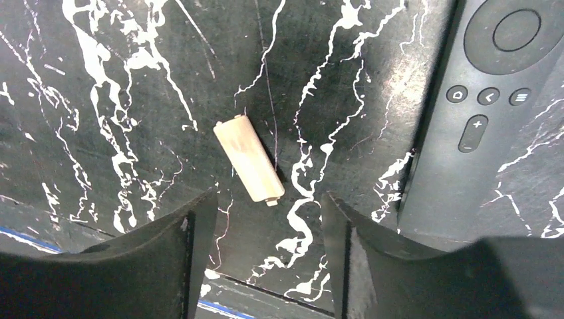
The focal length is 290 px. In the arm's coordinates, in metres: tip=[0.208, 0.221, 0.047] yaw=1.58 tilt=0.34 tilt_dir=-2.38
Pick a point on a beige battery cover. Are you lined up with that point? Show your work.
Beige battery cover: at (235, 133)
Where the gripper would land: (282, 158)
Error right in the image ≈ -0.026 m
Error up in the image ≈ 0.019 m
Image right, in the arm's axes = (cos(yaw), sin(yaw)) = (cos(1.58), sin(1.58)) = (-0.009, 1.000)
Image up, in the arm's axes = (-sin(yaw), cos(yaw)) = (-1.000, -0.009)
Move = error right · image right + error up · image up = -0.026 · (-0.009, 1.000) + 0.019 · (-1.000, -0.009) = (-0.019, -0.026) m
New position = tip + move = (0.208, 0.221) + (-0.019, -0.026) = (0.189, 0.195) m
Length of the move = √((-0.019)² + (-0.026)²) = 0.032 m
Lined up (within 0.02 m)? 0.032 ≥ 0.02, so no
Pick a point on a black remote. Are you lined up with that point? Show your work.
Black remote: at (504, 48)
Where the gripper would land: (282, 158)
Error right in the image ≈ 0.089 m
Error up in the image ≈ 0.074 m
Image right, in the arm's axes = (cos(yaw), sin(yaw)) = (cos(1.58), sin(1.58)) = (-0.009, 1.000)
Image up, in the arm's axes = (-sin(yaw), cos(yaw)) = (-1.000, -0.009)
Move = error right · image right + error up · image up = 0.089 · (-0.009, 1.000) + 0.074 · (-1.000, -0.009) = (-0.075, 0.088) m
New position = tip + move = (0.208, 0.221) + (-0.075, 0.088) = (0.133, 0.309) m
Length of the move = √((-0.075)² + 0.088²) = 0.116 m
Lined up (within 0.02 m)? 0.116 ≥ 0.02, so no
